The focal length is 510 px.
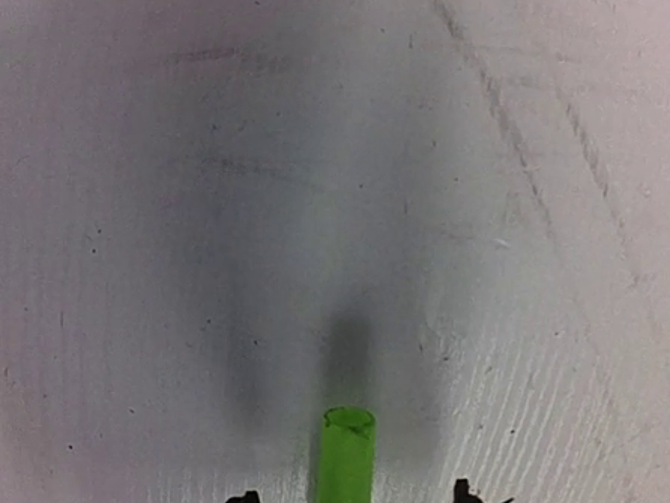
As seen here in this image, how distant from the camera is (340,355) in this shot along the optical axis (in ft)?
0.335

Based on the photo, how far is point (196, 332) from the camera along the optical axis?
0.322ft

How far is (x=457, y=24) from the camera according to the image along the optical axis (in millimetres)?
96

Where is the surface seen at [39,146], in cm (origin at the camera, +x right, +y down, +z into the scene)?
(-5.9, -2.1, 8.9)

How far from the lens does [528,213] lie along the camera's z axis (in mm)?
103

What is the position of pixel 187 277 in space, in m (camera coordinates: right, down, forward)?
(-0.029, 0.005, 0.096)

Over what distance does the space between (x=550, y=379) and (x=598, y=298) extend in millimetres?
22

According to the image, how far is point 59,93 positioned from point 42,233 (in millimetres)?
28

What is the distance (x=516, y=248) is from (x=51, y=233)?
0.096 m

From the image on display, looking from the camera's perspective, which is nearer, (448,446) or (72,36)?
(72,36)

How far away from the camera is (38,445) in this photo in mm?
97

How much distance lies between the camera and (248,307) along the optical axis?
0.324 feet

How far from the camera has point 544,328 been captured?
0.107 metres

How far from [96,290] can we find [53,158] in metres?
0.028

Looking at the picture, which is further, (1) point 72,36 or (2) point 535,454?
(2) point 535,454

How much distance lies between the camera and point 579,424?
112 mm

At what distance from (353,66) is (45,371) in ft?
0.293

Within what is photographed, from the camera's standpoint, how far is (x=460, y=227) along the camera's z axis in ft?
0.333

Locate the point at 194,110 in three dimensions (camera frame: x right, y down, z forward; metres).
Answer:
(-0.027, -0.027, 0.092)
